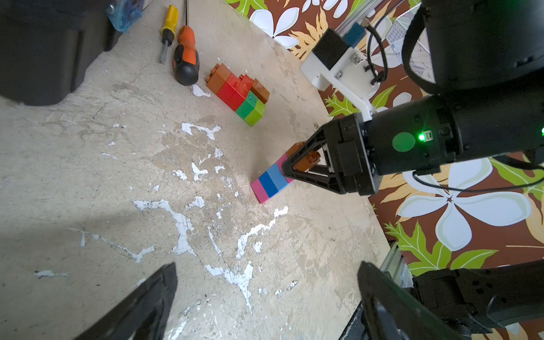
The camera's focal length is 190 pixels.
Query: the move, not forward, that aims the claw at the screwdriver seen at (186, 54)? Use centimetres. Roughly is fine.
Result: left: 11 / up: 10
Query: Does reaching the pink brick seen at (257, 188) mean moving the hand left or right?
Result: left
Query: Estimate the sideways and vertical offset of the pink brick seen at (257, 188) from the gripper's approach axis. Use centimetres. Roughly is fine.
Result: left: 2 / down: 6
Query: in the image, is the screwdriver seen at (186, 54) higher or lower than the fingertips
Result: higher
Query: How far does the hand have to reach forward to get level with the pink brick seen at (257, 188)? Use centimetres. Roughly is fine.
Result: 17
